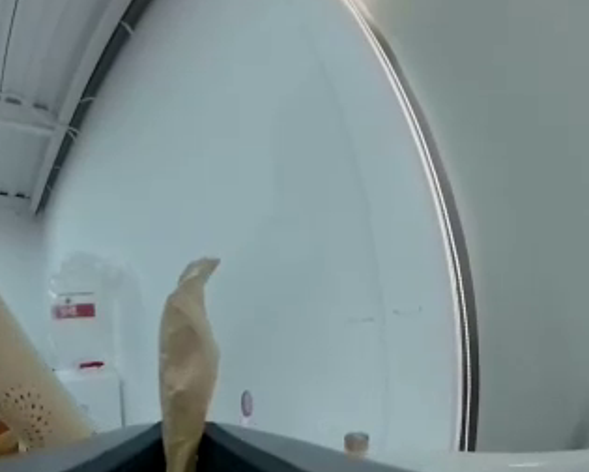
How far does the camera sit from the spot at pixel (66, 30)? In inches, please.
50.7 inches.
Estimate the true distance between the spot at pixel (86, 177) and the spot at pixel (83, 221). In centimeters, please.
32.6 centimeters.
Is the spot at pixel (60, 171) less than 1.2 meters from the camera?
No.
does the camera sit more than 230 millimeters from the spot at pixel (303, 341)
Yes.
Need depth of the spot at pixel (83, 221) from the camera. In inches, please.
58.1 inches.
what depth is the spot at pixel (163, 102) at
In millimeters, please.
987 millimeters.
